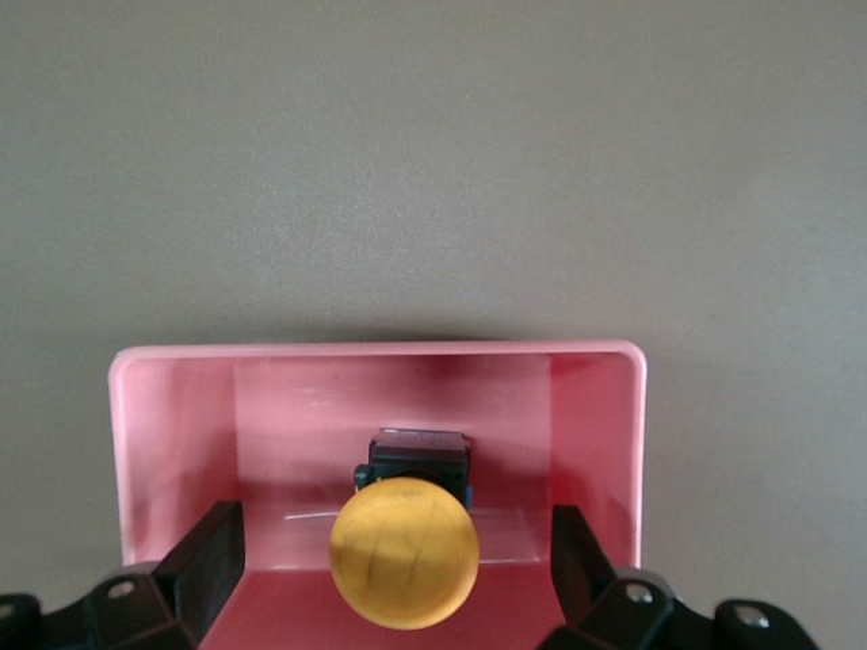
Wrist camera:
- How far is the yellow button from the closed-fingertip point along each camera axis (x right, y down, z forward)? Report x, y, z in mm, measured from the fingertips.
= (3, -6, -34)
